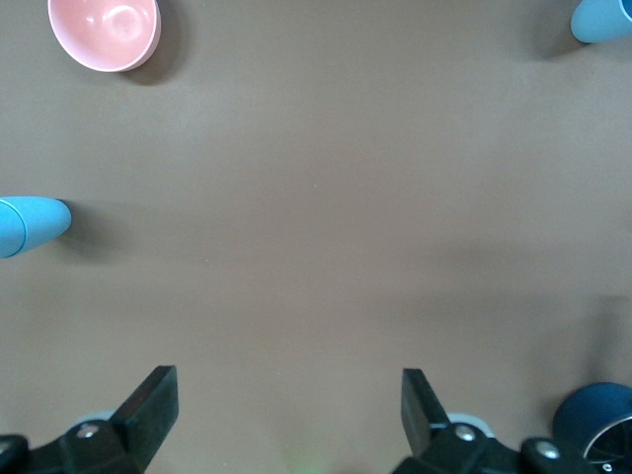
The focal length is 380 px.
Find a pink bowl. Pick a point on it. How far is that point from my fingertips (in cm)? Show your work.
Where the fingertips would meet: at (293, 377), depth ≈ 16.4 cm
Pink bowl: at (109, 35), depth ≈ 51.2 cm
Forward = object depth − fingertip depth = 51.2 − 16.4 = 34.8 cm
Right of the fingertips ≈ -27.3 cm
Down from the fingertips ≈ -33.5 cm
Total distance = √(forward² + right² + down²) = √(34.8² + (-27.3)² + (-33.5)²) = 55.5 cm
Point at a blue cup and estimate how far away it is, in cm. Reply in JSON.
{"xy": [32, 219], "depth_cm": 49.4}
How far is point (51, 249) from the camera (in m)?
0.597
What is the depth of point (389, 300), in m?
0.594
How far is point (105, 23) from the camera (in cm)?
50.9
